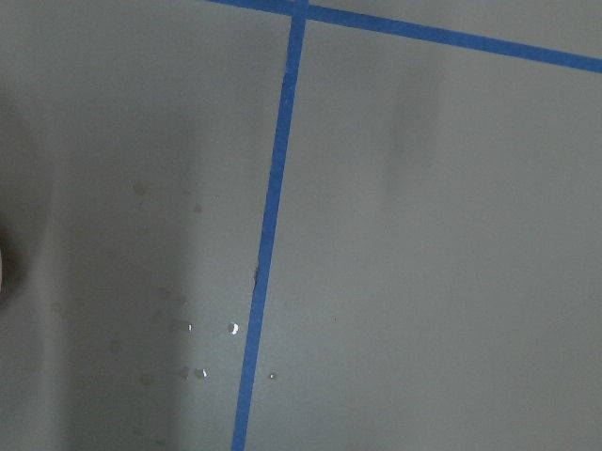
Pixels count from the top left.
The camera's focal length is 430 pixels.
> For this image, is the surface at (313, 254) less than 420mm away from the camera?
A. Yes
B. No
A.
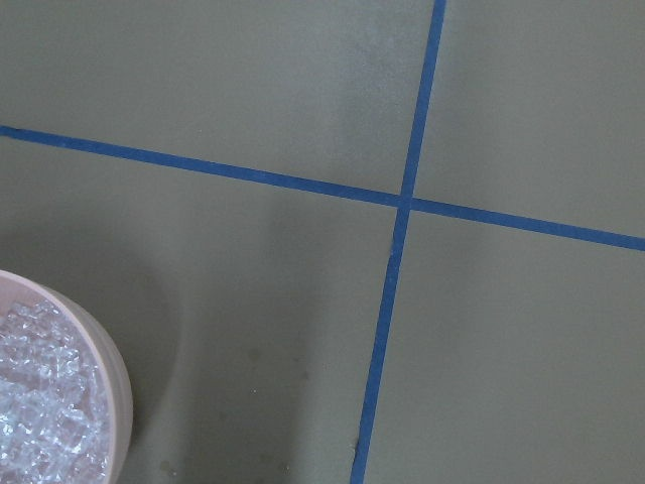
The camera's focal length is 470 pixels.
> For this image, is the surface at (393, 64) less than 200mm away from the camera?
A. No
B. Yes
A.
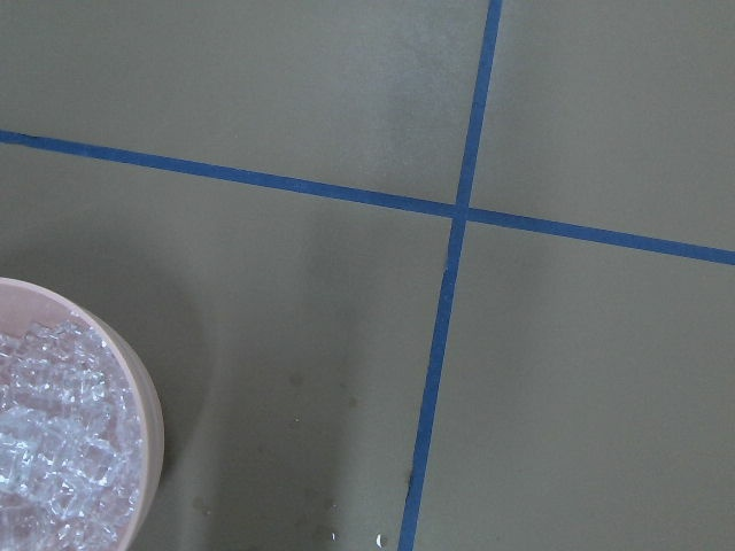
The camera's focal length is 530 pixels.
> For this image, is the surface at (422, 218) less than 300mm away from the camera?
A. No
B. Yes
A.
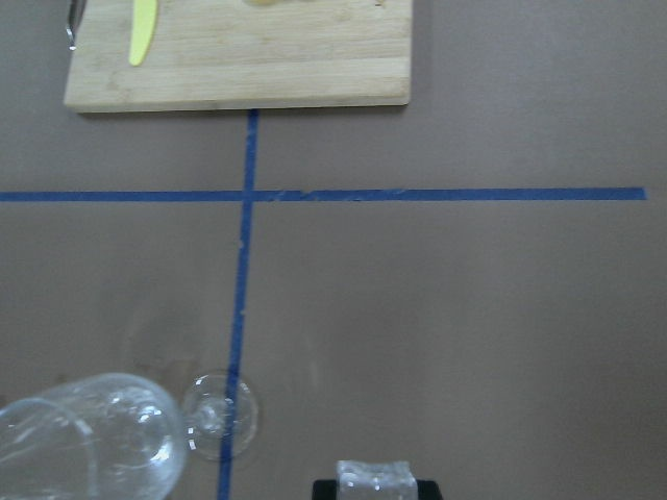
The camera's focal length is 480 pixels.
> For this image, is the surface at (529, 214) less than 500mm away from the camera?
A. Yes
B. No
A.
